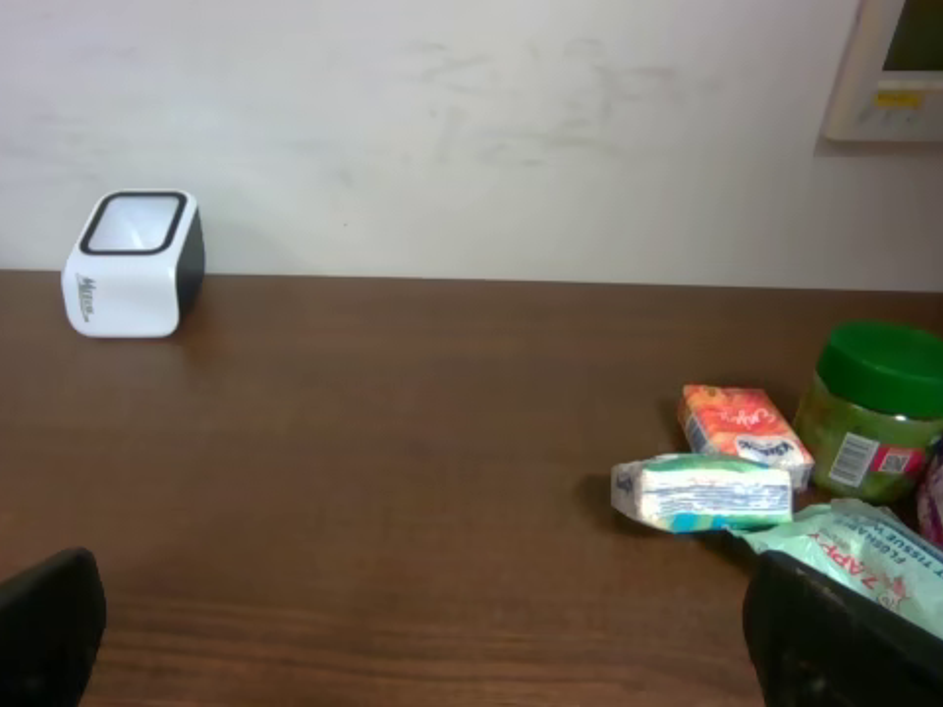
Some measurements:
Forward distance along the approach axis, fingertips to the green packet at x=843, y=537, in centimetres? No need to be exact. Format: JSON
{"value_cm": 15}
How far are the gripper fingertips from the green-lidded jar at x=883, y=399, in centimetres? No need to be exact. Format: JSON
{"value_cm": 33}
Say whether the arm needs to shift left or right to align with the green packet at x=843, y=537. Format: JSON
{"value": "right"}
